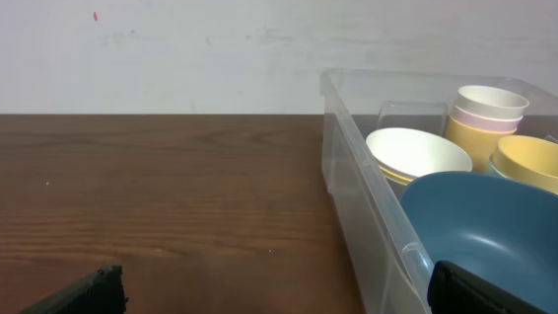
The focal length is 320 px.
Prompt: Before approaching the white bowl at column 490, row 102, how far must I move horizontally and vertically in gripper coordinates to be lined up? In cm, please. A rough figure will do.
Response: 27 cm to the right; 3 cm down

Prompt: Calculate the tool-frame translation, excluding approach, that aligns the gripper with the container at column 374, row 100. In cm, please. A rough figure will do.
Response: 14 cm to the right; 4 cm down

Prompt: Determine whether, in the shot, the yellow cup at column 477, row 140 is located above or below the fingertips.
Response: Above

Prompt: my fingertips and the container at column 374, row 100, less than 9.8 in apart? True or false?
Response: False

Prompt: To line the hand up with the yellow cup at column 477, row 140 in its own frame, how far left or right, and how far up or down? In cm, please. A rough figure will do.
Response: 25 cm to the right; 7 cm down

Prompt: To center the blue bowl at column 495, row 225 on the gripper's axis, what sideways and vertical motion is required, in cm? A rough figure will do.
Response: 20 cm to the right; 10 cm down

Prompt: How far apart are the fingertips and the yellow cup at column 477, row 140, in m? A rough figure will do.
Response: 0.38 m

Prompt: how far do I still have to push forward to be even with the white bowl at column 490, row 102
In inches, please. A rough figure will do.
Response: 13 in

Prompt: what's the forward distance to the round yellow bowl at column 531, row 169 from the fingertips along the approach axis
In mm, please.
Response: 175 mm

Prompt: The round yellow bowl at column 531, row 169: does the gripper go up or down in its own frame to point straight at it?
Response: Down

